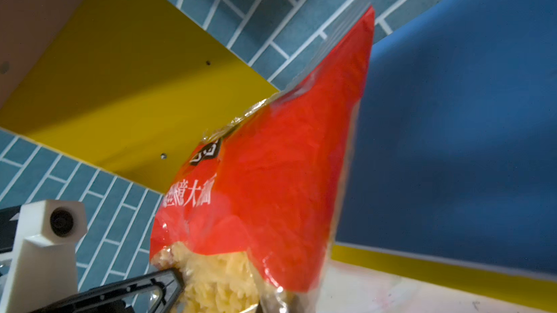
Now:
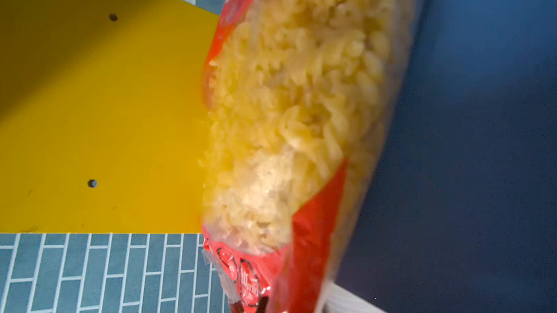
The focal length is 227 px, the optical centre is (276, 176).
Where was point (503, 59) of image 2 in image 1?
[404, 140]
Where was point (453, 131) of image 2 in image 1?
[386, 163]
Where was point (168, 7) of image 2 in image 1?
[239, 67]
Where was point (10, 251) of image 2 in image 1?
out of view
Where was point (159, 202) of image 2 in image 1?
hidden
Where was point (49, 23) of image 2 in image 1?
[172, 55]
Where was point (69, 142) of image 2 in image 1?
[159, 125]
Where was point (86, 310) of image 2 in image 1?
hidden
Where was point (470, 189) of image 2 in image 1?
[389, 184]
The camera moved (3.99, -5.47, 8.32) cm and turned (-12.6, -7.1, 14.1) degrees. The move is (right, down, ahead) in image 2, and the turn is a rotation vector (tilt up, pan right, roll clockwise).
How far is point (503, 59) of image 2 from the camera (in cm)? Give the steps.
Same point in image 1: (404, 140)
Lens distortion: small, but non-square pixels can throw off triangulation
Estimated depth: about 6.0 cm
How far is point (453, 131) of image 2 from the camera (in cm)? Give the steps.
Same point in image 1: (386, 163)
Lens distortion: small
Without the rotation = (386, 163) rotated by (12.6, 7.1, -14.1) degrees = (416, 75)
Parallax in y = 75 - 131 = -56 px
Pixels from centre = 75 - 176 = -101 px
Depth = (focal length * move down - pixels from centre * move ahead) / parallax = (227 * (-5.47) - (-101) * 8.32) / (-56) = (-1241.69 - (-840.32)) / (-56) = -401.37 / (-56) = 7.2 cm
